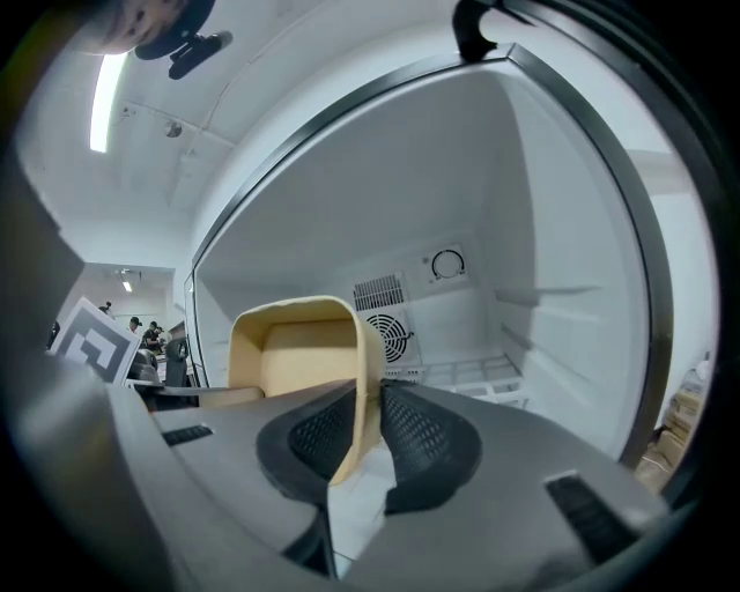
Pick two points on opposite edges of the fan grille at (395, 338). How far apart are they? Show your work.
Real size ≈ 7.2 cm
Endpoints: (384, 314), (402, 354)
Size in the image = √((402 − 384)² + (354 − 314)²) = 44 px
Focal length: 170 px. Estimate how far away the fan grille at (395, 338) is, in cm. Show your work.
Depth = focal length × real size / size in the image = 170 × 7.2 / 44 = 27.8 cm
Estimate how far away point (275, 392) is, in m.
0.15
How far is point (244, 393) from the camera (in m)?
0.14
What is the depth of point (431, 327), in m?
0.26
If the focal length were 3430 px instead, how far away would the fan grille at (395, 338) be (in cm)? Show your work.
Depth = focal length × real size / size in the image = 3430 × 7.2 / 44 = 561.3 cm
